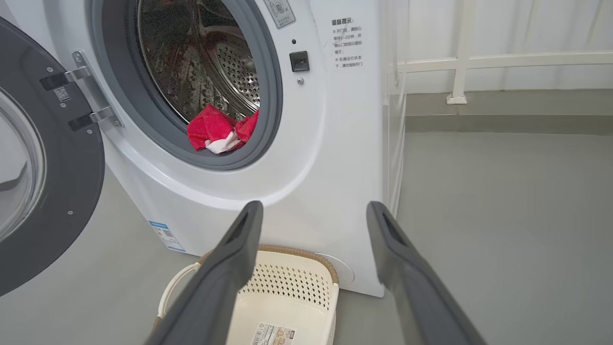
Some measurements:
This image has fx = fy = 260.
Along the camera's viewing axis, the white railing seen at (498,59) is 91.9 centimeters out.
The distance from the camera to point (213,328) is 6.1 centimeters.
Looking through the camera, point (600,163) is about 72.0 centimeters away.
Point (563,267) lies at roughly 51.4 centimeters from the camera.
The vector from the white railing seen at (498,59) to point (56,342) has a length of 155.4 centimeters.
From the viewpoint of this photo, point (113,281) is 72.6 centimeters away.
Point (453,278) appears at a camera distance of 54.4 centimeters.
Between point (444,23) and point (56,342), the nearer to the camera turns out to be point (56,342).
